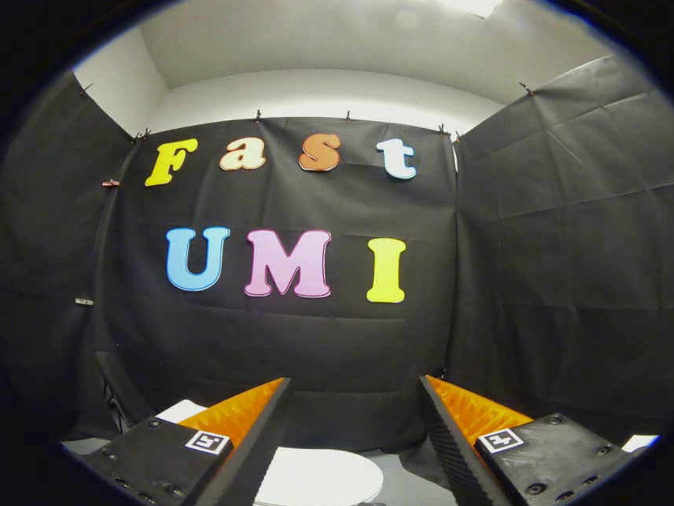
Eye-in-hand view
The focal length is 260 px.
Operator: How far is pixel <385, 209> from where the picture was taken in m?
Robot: 1.156
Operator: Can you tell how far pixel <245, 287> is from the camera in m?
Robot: 1.049
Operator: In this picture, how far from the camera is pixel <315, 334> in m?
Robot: 1.024
